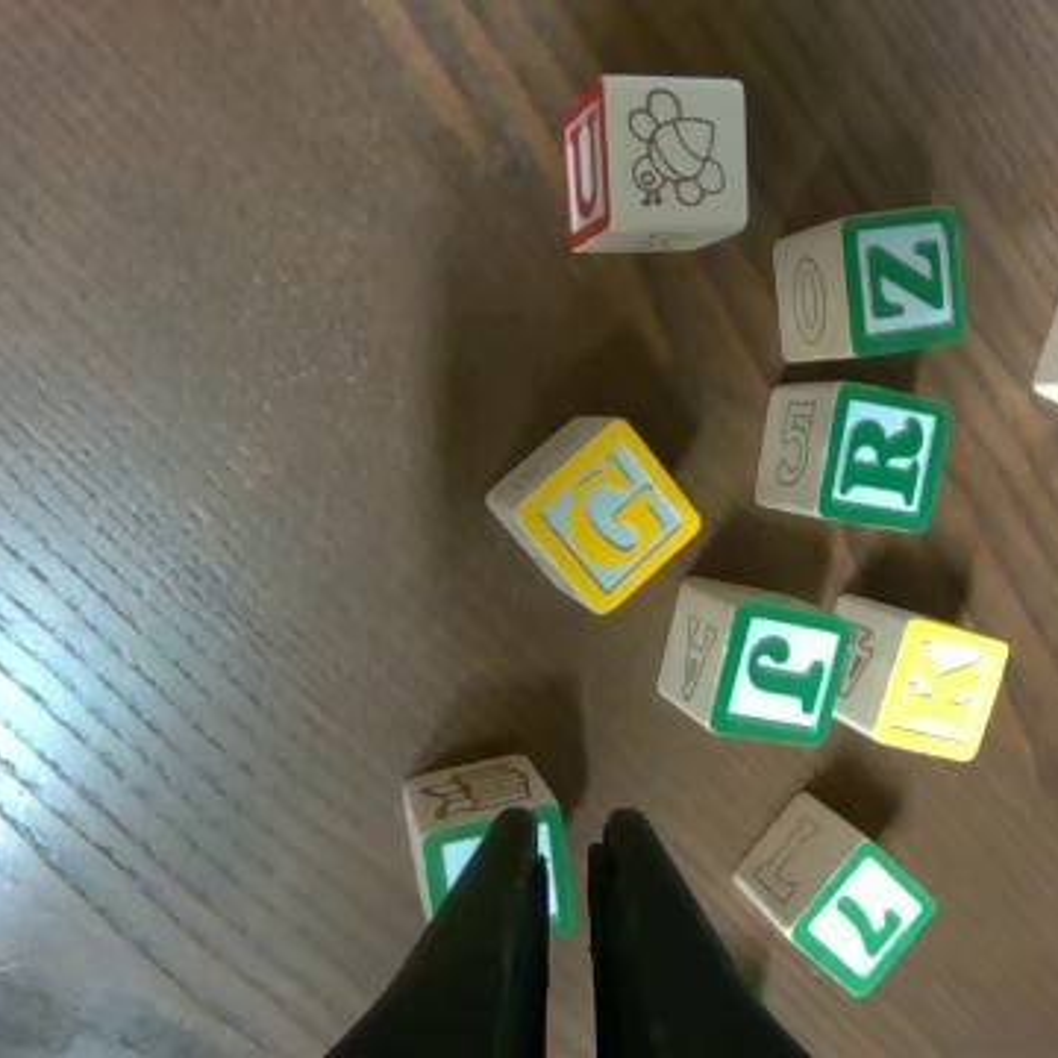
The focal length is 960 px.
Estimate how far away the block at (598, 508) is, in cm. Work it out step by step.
Real size ≈ 3.2 cm
Opposite edges: (538, 561), (656, 459)
Size in the image = sqrt((656 - 538)^2 + (561 - 459)^2) = 156 px
Depth = focal length * real size / size in the image = 960 * 3.2 / 156 = 19.7 cm
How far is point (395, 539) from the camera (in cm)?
21.3
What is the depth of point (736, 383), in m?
0.231
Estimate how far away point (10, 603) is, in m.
0.193
